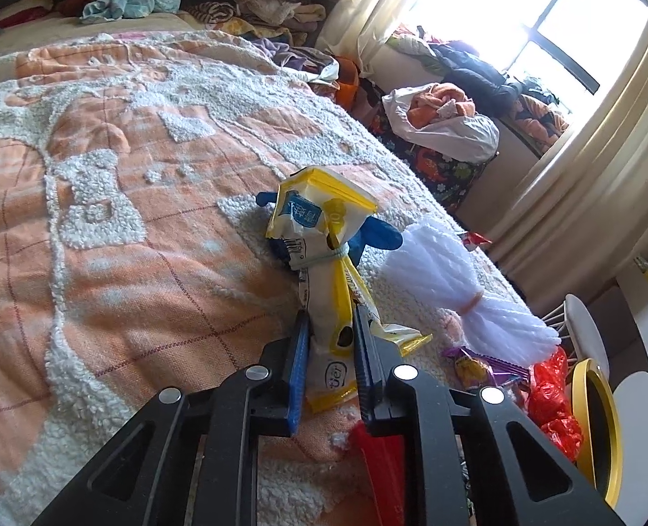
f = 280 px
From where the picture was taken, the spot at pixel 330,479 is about 3.9 in away.
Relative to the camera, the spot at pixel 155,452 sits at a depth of 1.8 in.
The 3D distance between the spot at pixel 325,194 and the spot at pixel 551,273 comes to 57.4 in.
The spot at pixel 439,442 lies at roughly 2.0 in from the camera.
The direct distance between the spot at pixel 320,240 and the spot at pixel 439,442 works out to 3.5 in.
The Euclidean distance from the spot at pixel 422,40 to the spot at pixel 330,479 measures 72.0 in.
